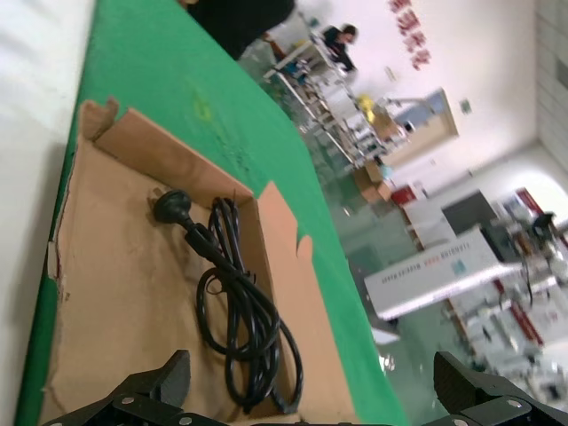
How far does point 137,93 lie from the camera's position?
0.41 meters

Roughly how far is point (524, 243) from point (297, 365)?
2.46 meters

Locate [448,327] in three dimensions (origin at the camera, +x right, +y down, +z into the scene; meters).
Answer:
(2.655, 1.842, 5.637)

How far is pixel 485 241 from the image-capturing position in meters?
2.16

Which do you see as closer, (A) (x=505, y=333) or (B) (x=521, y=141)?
(A) (x=505, y=333)

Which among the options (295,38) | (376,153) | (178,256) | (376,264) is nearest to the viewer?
(178,256)

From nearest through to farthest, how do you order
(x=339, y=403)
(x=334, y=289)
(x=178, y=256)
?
(x=178, y=256) → (x=339, y=403) → (x=334, y=289)

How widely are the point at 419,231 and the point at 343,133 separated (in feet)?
9.33

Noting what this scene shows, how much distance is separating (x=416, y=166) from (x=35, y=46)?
722.5 centimetres

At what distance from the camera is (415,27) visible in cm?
529.9

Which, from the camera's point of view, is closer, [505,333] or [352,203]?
[352,203]

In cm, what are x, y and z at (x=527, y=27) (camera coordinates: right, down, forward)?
(375.8, -292.7, 534.7)

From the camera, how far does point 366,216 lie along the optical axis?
4.95m

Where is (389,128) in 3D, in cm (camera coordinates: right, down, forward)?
(146.9, -123.8, 494.2)

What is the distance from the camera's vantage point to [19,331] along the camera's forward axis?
0.20m

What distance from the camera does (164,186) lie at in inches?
14.40

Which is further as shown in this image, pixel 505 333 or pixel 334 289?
pixel 505 333

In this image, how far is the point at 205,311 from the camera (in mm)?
327

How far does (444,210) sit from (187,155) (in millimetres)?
7207

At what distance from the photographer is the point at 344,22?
16.794 ft

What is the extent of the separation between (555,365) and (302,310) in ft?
21.76

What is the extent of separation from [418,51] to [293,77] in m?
2.32

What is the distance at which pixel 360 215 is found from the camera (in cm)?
468.5
